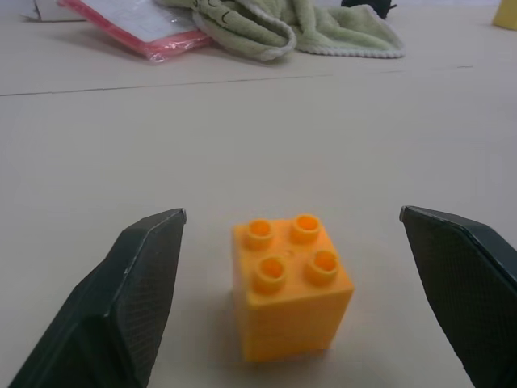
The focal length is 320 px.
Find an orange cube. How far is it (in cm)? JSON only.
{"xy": [291, 282], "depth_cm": 8.9}
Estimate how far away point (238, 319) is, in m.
0.103
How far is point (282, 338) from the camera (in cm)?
9.6
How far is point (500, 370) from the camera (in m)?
0.060
